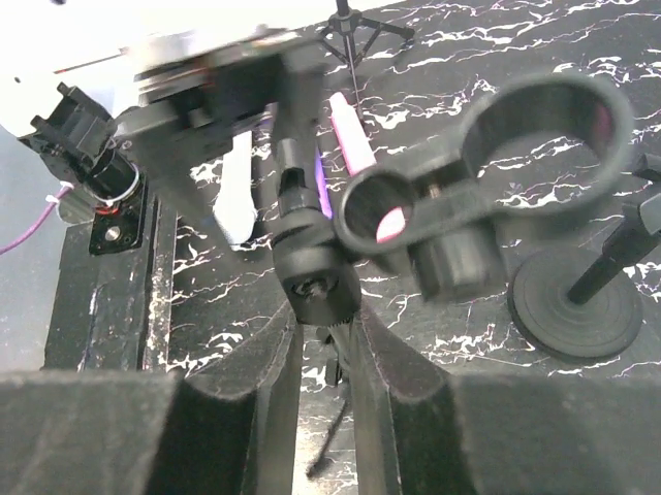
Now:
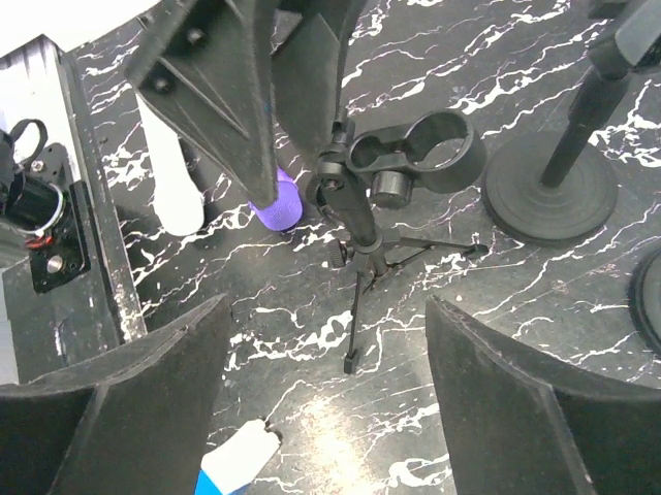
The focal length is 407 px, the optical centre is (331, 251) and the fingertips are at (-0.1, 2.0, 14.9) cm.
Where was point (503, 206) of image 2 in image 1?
[524, 307]
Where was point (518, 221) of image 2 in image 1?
[535, 325]
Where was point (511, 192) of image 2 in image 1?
[536, 296]
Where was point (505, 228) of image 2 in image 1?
[521, 327]
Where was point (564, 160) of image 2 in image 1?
[592, 283]
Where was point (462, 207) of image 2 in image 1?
[486, 296]
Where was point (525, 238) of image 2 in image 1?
[537, 343]
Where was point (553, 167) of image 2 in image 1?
[580, 286]
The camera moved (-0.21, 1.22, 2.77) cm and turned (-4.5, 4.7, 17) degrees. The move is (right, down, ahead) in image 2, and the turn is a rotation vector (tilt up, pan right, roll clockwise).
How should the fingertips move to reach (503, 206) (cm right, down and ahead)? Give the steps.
Match in image 1: (524, 307)
Lens distortion: small
Without the rotation = (524, 307) rotated by (4.5, -4.7, -17) degrees = (488, 222)
Parallax in y = 222 − 206 = 16 px
Pixels from centre = 222 − 251 = -29 px
Depth = (focal length × move down − pixels from centre × move ahead) / parallax = (407 × 1.22 − (-29) × 2.77) / 16 = (496.54 − (-80.33)) / 16 = 576.87 / 16 = 36.1 cm
Right of the camera = (x − centre x) × depth / focal length = (503 − 331) × 36.1 / 407 = 15.3 cm
Down from the camera = (y − centre y) × depth / focal length = (206 − 251) × 36.1 / 407 = -4.0 cm
Offset = (right, down, depth) − fingertips = (15.3, -4.0, 36.1) − (-0.1, 2.0, 14.9) = (15.4, -6.0, 21.2) cm
Between the fingers? no
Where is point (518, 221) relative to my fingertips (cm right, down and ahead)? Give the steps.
Match in image 1: (535, 325)
Lens distortion: small
Without the rotation = (535, 325) rotated by (4.5, -4.7, -17) degrees = (502, 236)
Parallax in x = 502 − 518 = -16 px
Pixels from centre = 502 − 331 = 171 px
Depth = (focal length × move right − pixels from centre × move ahead) / parallax = (407 × (-0.21) − 171 × 2.77) / (-16) = (-85.47 − 473.67) / (-16) = -559.14 / (-16) = 34.9 cm
Right of the camera ≈ 16.3 cm
Down from the camera ≈ -2.6 cm
Offset = (right, down, depth) − fingertips = (16.3, -2.6, 34.9) − (-0.1, 2.0, 14.9) = (16.4, -4.6, 20.0) cm
Between the fingers? no
